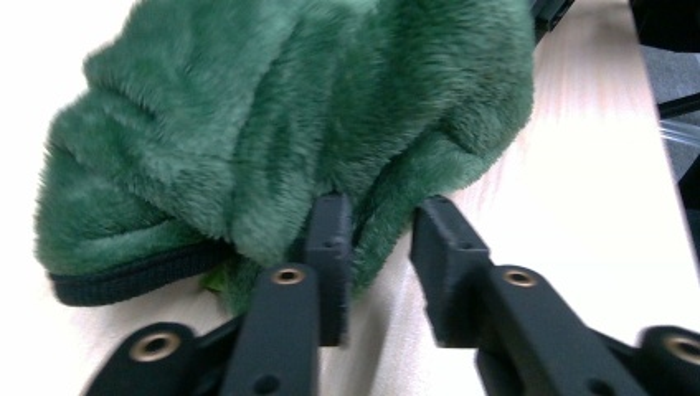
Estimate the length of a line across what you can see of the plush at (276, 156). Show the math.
Actual span ~ 11.5 cm
Endpoints: (47, 156), (499, 156)
Apparent span = 499 - 47 = 452 px
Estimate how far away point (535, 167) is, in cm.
16.2
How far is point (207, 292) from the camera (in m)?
0.113
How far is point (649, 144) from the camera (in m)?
0.176
